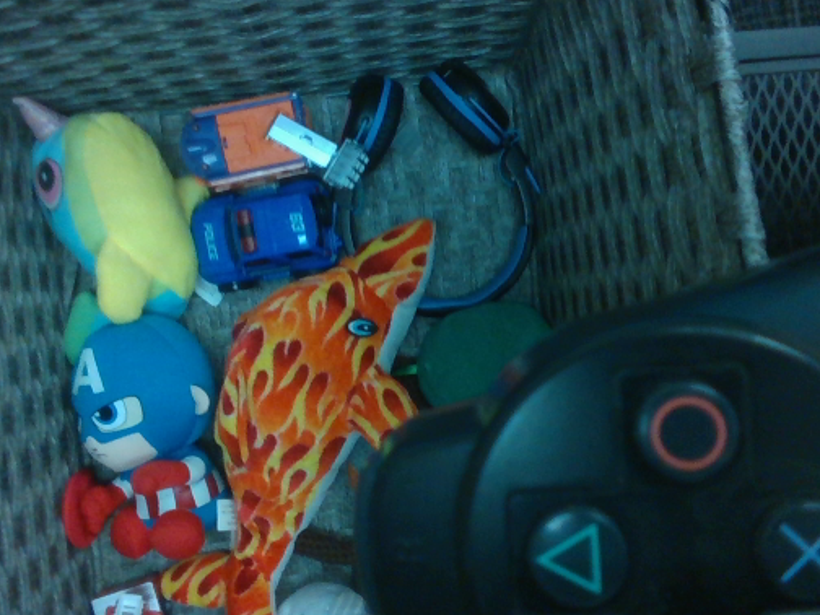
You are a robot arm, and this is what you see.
To get to the blue toy car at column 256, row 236, does the orange flame-patterned plush fish need to travel up or down in the frame?
Up
With an aperture of 4 inches, is the gripper wide enough for the blue toy car? (Y/N)
Y
